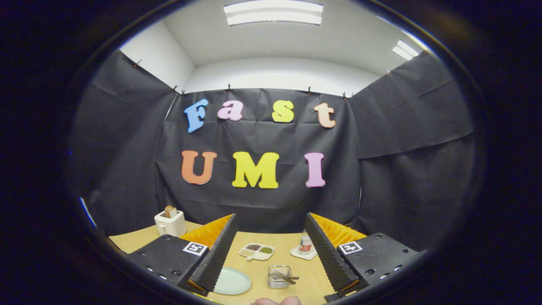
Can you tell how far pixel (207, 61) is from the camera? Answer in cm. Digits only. 137.1
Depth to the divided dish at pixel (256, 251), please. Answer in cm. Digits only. 50.2
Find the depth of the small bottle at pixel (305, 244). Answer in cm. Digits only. 46.7
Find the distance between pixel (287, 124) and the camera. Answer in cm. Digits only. 103.3
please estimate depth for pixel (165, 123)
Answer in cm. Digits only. 88.5
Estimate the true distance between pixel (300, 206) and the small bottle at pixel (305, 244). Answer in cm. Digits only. 44.7
